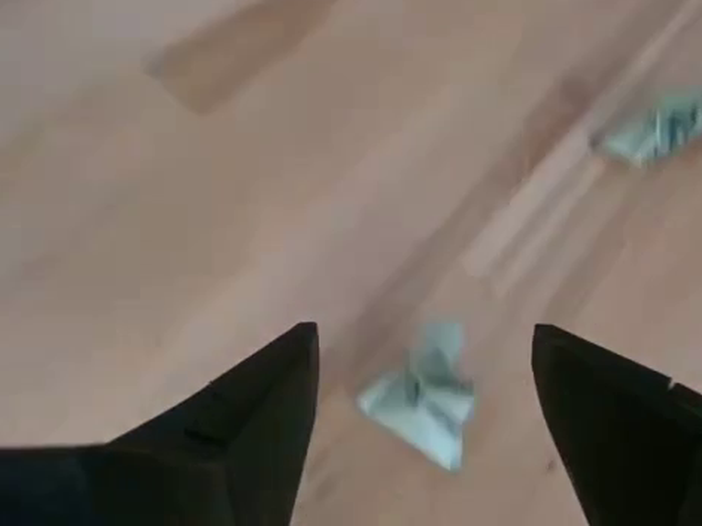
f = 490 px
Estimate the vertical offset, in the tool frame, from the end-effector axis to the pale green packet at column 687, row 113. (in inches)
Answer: 1.7 up
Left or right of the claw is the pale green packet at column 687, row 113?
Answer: right
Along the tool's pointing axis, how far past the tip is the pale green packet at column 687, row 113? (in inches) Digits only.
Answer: 3.4
